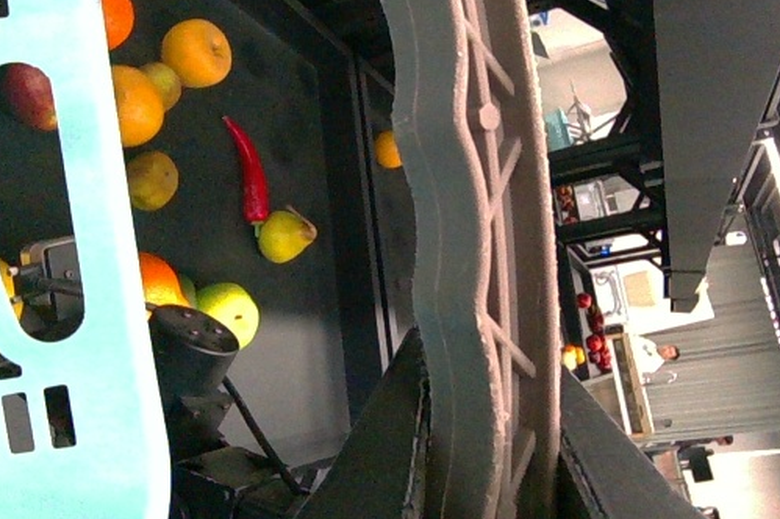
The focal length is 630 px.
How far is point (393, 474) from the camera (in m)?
0.07
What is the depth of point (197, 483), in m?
0.32
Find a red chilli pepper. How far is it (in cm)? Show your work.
Location: (255, 185)
Edge pixels: (239, 127), (260, 222)
Span in pixels = √((260 - 239)² + (222 - 127)²) = 97 px
Physical span ≈ 13.4 cm
Distance from the camera = focal length × physical span / span in pixels = 630 × 13.4 / 97 = 87.0 cm
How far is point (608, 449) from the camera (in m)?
0.07
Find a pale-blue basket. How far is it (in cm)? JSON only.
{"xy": [78, 511], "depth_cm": 23.8}
